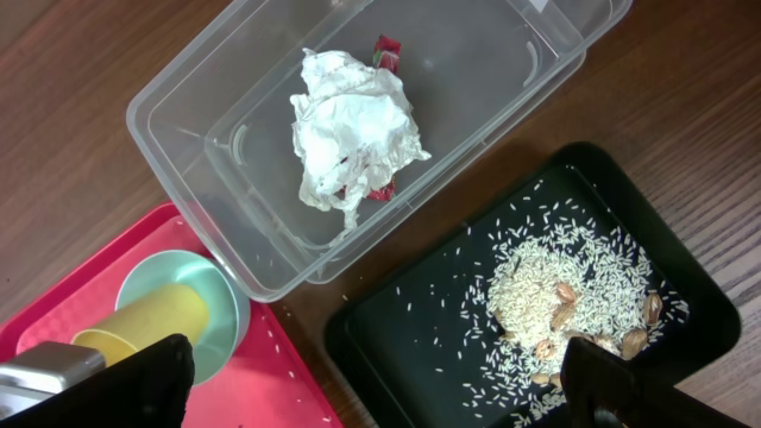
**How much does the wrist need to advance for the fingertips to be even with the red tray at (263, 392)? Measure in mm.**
I'd say 188 mm.

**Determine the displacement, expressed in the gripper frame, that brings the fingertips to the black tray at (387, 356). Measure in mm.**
Go 8 mm to the right, 192 mm down and 192 mm forward.

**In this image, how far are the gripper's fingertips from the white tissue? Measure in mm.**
approx 241 mm

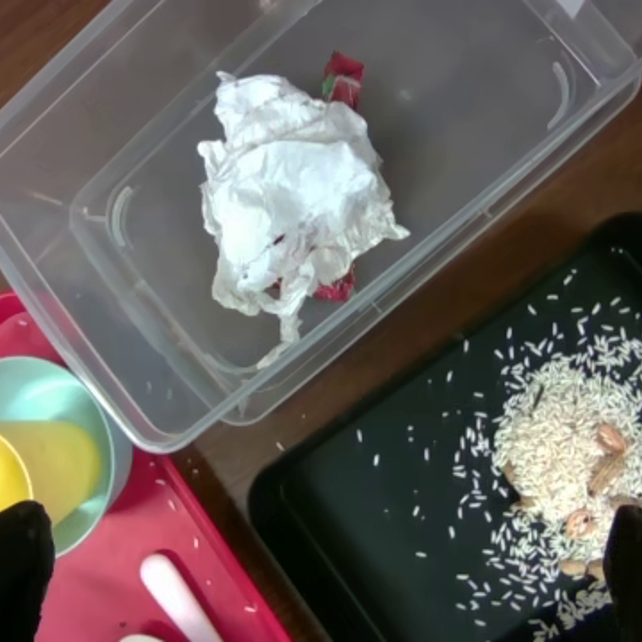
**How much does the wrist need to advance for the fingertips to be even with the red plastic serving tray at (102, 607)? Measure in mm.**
I'd say 187 mm.

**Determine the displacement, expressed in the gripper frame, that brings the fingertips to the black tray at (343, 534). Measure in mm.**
Go 8 mm to the right, 193 mm down and 193 mm forward.

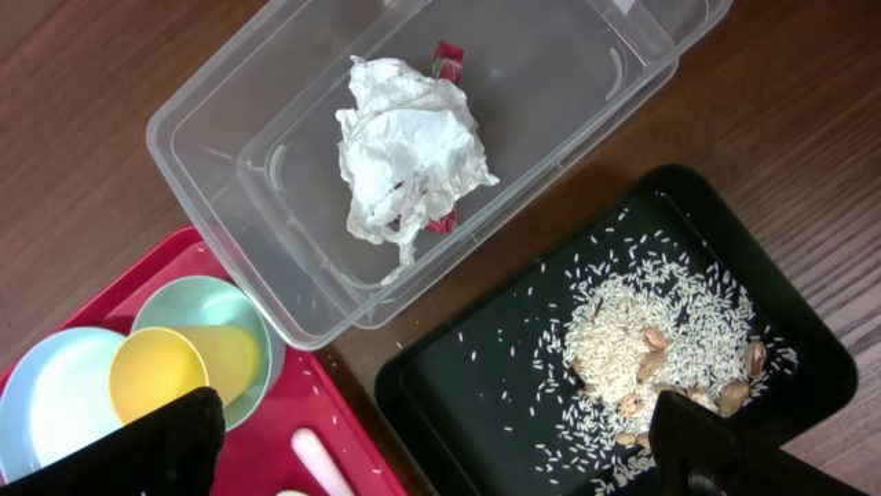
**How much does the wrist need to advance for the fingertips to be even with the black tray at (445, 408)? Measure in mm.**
I'd say 194 mm.

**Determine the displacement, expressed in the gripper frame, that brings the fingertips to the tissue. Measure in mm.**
Go 20 mm to the left, 5 mm up and 241 mm forward.

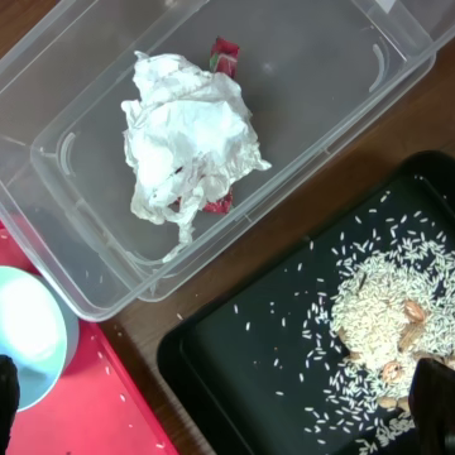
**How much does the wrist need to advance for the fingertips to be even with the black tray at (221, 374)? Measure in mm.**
I'd say 194 mm.

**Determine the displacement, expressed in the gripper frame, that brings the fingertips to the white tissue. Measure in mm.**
Go 20 mm to the left, 5 mm up and 241 mm forward.

